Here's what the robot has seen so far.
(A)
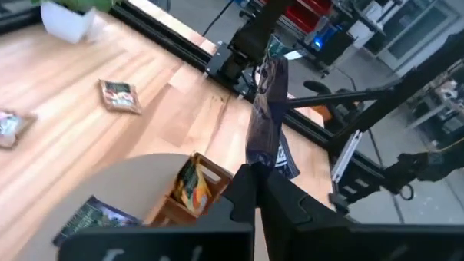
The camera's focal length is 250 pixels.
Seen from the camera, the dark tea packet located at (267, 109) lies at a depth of 10.1 cm.
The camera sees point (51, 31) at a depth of 46.0 cm.
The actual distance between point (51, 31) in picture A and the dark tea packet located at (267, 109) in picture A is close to 52.8 cm.
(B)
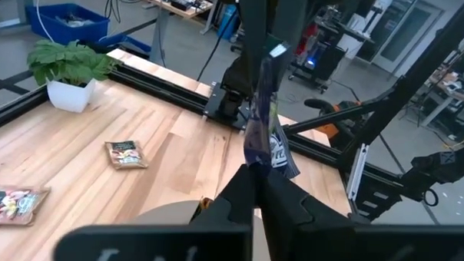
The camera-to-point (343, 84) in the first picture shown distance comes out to 397.7 cm.
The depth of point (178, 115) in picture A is 50.4 cm.
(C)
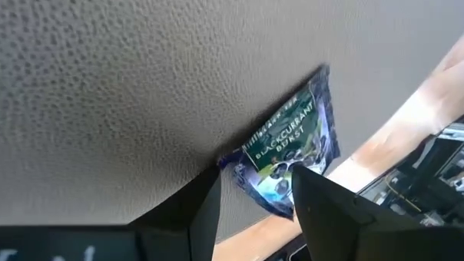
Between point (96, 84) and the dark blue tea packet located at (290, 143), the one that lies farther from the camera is the dark blue tea packet located at (290, 143).
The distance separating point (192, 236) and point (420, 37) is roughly 17.5 cm.
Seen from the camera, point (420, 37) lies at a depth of 15.1 cm.
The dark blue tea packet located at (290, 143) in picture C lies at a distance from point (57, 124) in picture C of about 9.1 cm.
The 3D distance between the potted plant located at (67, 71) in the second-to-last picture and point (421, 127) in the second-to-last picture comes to 543.7 cm.
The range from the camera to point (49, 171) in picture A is 31.6 cm.
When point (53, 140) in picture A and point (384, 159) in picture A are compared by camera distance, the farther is point (384, 159) in picture A.
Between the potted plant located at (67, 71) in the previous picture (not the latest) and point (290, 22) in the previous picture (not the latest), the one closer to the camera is point (290, 22) in the previous picture (not the latest).
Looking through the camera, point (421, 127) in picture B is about 441.5 cm away.
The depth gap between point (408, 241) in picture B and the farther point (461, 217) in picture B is 240.2 cm.
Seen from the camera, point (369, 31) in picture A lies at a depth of 349.2 cm.
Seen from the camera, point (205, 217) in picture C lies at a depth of 7.5 cm.
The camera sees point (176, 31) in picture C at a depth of 6.7 cm.
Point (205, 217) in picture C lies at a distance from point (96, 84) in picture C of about 4.8 cm.
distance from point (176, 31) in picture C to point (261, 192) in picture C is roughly 8.9 cm
